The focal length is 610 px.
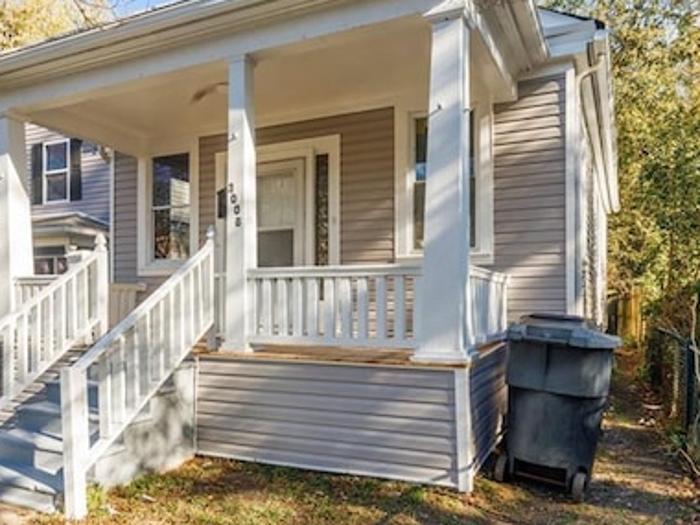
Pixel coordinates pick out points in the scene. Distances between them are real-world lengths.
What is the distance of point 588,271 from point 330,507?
17.0ft

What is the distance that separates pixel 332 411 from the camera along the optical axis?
4731 mm

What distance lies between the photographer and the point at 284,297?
16.6ft

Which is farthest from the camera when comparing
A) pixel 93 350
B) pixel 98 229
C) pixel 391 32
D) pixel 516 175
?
pixel 98 229

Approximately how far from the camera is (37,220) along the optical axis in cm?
1287

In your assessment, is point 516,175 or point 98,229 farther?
point 98,229

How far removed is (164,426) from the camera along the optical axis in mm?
4879

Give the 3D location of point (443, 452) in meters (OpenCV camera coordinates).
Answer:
(0.66, 1.35, 4.37)

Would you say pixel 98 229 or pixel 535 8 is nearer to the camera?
pixel 535 8

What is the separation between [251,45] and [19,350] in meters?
3.23

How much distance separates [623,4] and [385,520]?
551 inches

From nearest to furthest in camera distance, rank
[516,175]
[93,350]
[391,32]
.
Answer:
[93,350] < [391,32] < [516,175]

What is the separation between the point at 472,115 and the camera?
21.2 ft

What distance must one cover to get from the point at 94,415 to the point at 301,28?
11.2 ft

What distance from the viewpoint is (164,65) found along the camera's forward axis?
5.51 metres

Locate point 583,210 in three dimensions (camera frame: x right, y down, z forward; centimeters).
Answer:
(239, -53, 639)

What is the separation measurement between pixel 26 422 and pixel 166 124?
4080 millimetres

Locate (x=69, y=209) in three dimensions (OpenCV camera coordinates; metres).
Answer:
(-6.46, -1.22, 13.81)

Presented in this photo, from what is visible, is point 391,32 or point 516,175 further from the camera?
point 516,175

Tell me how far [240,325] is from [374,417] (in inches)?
54.7

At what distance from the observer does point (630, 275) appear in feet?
50.2

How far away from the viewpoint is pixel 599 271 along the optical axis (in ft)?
36.7

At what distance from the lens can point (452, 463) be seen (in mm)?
4339
